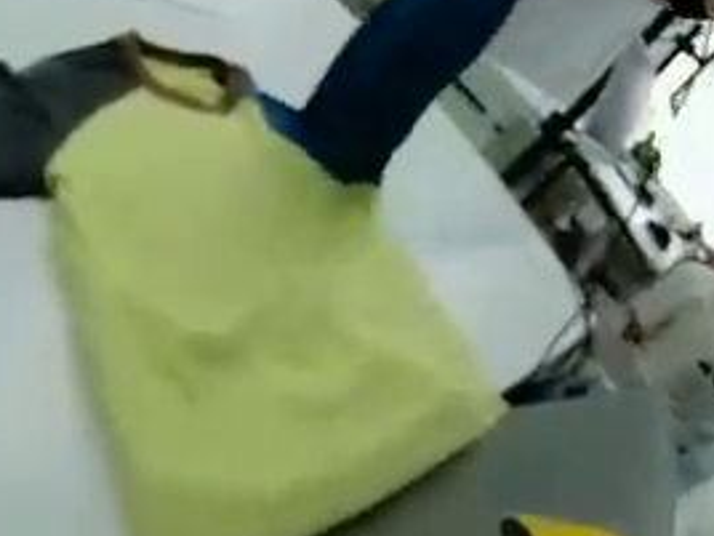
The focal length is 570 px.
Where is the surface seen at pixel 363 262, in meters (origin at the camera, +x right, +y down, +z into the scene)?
(0.006, -0.005, 0.489)

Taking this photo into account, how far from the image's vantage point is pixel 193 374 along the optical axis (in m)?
0.286

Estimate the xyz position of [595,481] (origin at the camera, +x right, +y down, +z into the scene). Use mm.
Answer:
(181, 146, 364)

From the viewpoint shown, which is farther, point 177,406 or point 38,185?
point 38,185

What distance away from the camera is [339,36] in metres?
0.970

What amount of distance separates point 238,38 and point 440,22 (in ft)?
1.148

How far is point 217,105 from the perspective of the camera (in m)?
0.500

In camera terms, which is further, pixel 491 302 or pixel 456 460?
pixel 491 302

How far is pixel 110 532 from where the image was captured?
0.214 m

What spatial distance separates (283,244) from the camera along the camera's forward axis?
0.422 m

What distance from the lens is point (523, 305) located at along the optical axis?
696mm

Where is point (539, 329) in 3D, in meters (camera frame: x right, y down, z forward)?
(0.233, 0.073, 0.684)

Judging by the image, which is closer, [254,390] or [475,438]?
[254,390]

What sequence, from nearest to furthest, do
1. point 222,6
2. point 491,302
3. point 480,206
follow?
point 491,302
point 222,6
point 480,206

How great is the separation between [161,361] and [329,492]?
0.125 m

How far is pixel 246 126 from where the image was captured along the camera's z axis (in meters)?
0.510

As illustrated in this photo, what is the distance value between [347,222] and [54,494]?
1.150 feet

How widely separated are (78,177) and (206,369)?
0.487 ft

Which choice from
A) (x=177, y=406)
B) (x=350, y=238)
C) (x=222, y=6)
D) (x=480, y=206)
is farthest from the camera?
(x=480, y=206)

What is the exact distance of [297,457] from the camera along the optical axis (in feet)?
1.013

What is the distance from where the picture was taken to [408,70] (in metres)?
0.445

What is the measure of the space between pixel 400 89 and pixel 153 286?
0.273m

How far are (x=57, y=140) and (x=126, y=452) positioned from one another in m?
0.224
